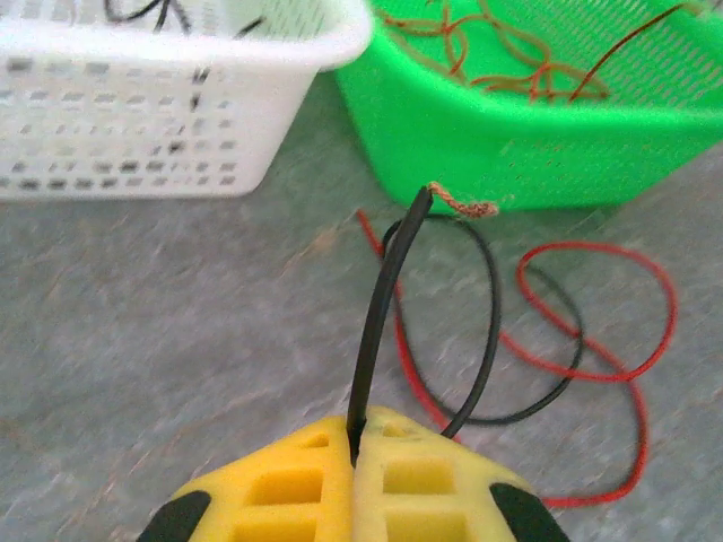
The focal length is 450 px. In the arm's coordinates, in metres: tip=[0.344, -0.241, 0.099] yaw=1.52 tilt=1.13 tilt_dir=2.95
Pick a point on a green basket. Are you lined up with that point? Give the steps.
Green basket: at (511, 151)
Spot straight below the gripper: (301, 511)
Offset right in the image ~ 0.076 m
Offset up in the image ~ 0.139 m
Image right, in the arm's axes = (cos(yaw), sin(yaw)) = (cos(1.52), sin(1.52)) = (0.051, 0.999)
Image up, in the arm's axes = (-sin(yaw), cos(yaw)) = (-0.999, 0.051)
Move = offset right * image right + offset up * image up = 0.076 * (0.051, 0.999) + 0.139 * (-0.999, 0.051) = (-0.135, 0.083) m
Target = tip + move = (0.344, -0.241) + (-0.135, 0.083) = (0.209, -0.158) m
Length of the move = sqrt((-0.135)**2 + 0.083**2) = 0.158 m
Lined up (within 0.02 m)? 0.158 >= 0.02, so no
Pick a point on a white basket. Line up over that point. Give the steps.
White basket: at (116, 110)
Spot straight below the gripper: (301, 511)
Offset right in the image ~ -0.086 m
Offset up in the image ~ 0.112 m
Image right, in the arm's axes = (cos(yaw), sin(yaw)) = (cos(1.52), sin(1.52)) = (0.051, 0.999)
Image up, in the arm's axes = (-sin(yaw), cos(yaw)) = (-0.999, 0.051)
Move = offset right * image right + offset up * image up = -0.086 * (0.051, 0.999) + 0.112 * (-0.999, 0.051) = (-0.116, -0.080) m
Target = tip + move = (0.344, -0.241) + (-0.116, -0.080) = (0.228, -0.321) m
Length of the move = sqrt((-0.116)**2 + (-0.080)**2) = 0.141 m
Lined up before the move (within 0.02 m)? 0.141 >= 0.02, so no
